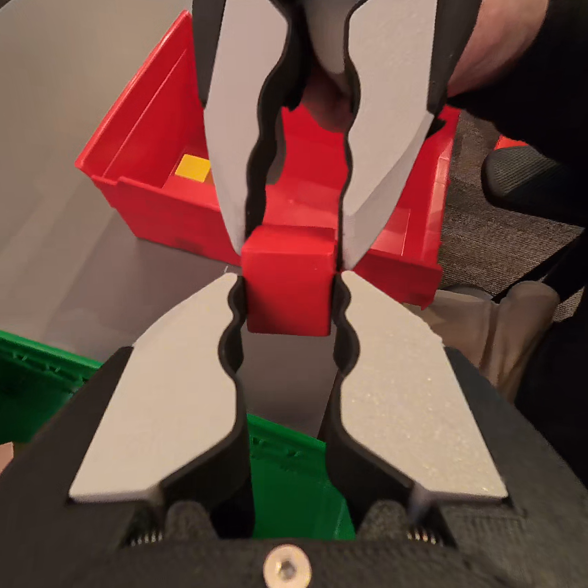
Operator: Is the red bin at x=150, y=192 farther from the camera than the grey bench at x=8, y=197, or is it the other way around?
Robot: the grey bench
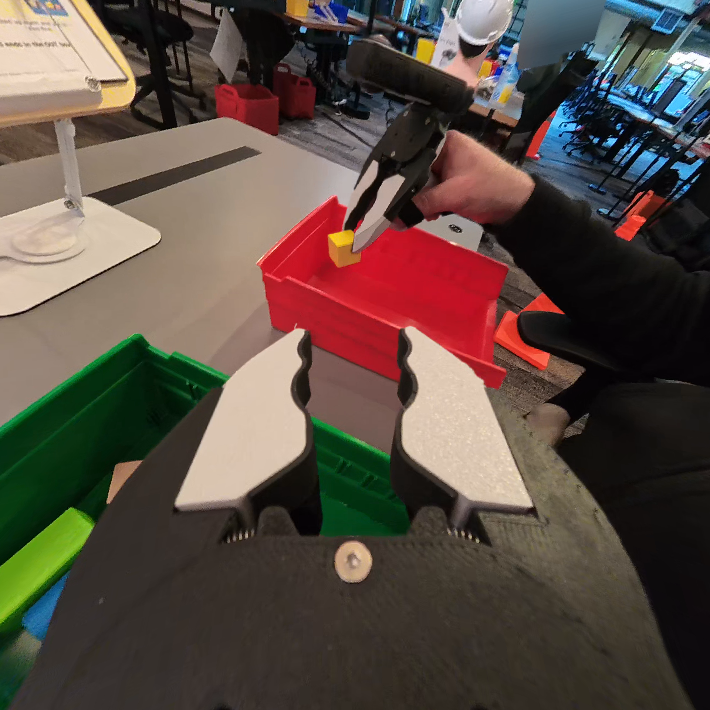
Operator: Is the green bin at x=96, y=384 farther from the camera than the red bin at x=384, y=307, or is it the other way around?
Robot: the red bin
